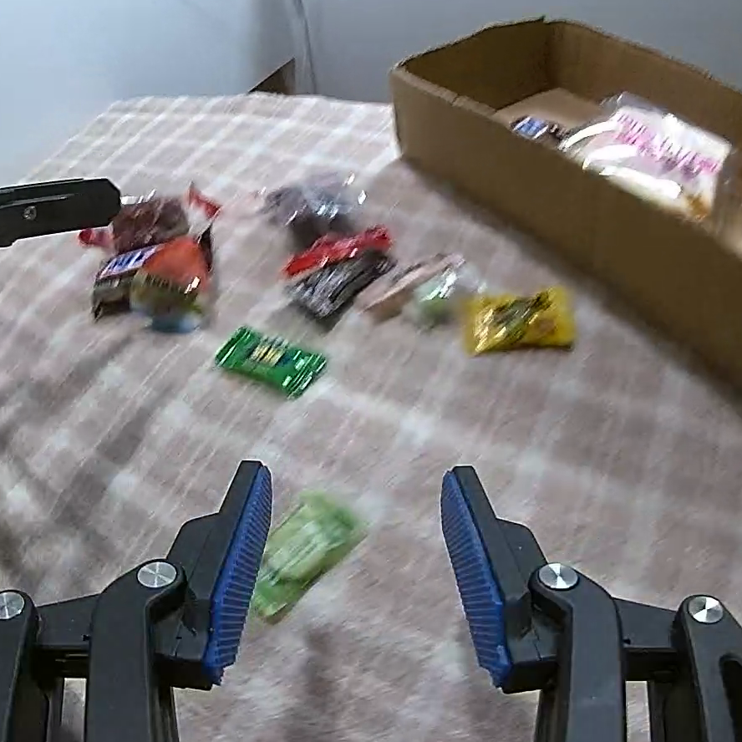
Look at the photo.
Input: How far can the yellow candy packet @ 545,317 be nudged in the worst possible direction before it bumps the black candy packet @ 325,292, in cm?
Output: 4.7
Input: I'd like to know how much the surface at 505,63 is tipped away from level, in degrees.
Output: 79
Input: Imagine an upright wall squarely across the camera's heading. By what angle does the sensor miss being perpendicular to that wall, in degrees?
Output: 36
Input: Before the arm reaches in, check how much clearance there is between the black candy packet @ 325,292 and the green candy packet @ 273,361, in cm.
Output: 1.8
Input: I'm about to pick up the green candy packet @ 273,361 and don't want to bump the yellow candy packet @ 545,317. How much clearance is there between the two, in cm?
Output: 6.1
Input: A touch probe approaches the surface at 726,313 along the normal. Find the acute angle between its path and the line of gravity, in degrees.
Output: 85
